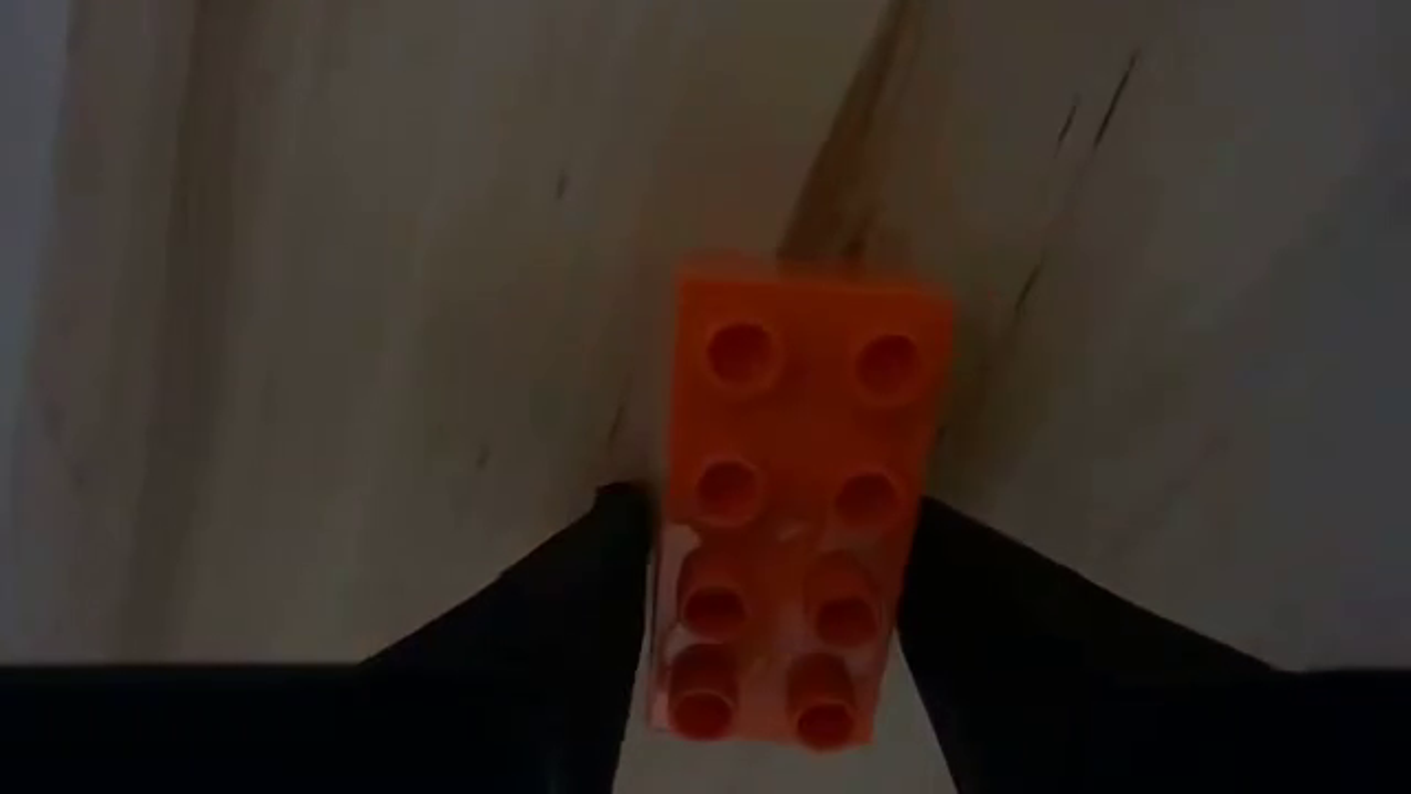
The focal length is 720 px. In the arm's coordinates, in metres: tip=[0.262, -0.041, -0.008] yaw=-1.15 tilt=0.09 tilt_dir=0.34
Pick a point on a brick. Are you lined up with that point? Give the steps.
Brick: pixel (796, 501)
Spot straight below the gripper: (776, 528)
Gap right in the image ≈ -0.001 m
Gap up in the image ≈ 0.013 m
Image right, in the arm's axes = (cos(yaw), sin(yaw)) = (cos(-1.15), sin(-1.15)) = (0.408, -0.913)
Image up, in the arm's axes = (-sin(yaw), cos(yaw)) = (0.913, 0.408)
Move = gap right · image right + gap up · image up = -0.001 · (0.408, -0.913) + 0.013 · (0.913, 0.408) = (0.011, 0.006) m
New position = tip + move = (0.262, -0.041) + (0.011, 0.006) = (0.273, -0.035) m
Length of the move = √(0.011² + 0.006²) = 0.013 m
Lined up (within 0.02 m)? 0.013 < 0.02, so yes
